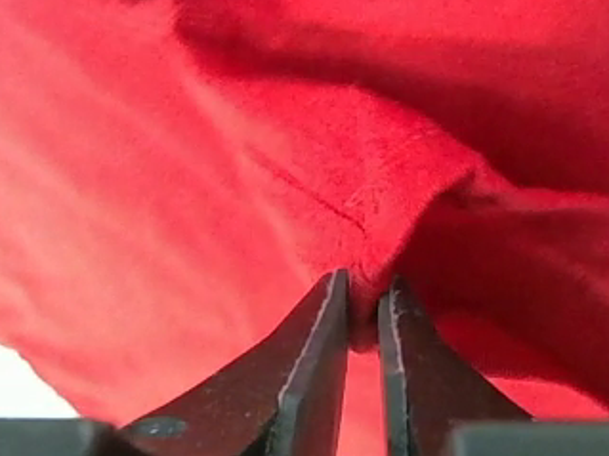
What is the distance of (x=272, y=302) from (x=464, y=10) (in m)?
0.122

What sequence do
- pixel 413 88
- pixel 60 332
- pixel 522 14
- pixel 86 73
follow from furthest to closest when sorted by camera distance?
pixel 60 332
pixel 86 73
pixel 413 88
pixel 522 14

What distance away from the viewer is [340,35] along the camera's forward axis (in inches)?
6.83

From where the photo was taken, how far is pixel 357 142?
16.2 cm

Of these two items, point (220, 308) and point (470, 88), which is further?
point (220, 308)

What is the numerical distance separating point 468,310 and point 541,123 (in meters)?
0.048

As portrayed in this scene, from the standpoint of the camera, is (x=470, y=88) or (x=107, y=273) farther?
(x=107, y=273)

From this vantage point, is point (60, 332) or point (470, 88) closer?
point (470, 88)

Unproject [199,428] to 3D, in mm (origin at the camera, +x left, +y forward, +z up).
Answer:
(10, 75, -20)

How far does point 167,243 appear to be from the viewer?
269mm

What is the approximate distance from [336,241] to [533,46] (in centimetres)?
5.9

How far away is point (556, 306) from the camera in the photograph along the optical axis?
156 millimetres

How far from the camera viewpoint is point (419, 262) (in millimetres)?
172

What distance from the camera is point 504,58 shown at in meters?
0.147

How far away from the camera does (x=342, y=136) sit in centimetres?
16.5

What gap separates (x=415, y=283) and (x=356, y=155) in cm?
3.5

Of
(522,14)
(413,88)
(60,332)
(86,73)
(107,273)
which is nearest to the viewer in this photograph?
(522,14)

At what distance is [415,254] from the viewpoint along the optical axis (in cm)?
17.1

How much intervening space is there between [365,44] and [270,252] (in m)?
0.082

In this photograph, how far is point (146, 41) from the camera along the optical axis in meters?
0.226

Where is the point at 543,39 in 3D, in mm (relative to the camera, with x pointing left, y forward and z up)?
(-46, 140, 37)

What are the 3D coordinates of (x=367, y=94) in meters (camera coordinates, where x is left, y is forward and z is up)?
(-0.015, 0.170, 0.031)
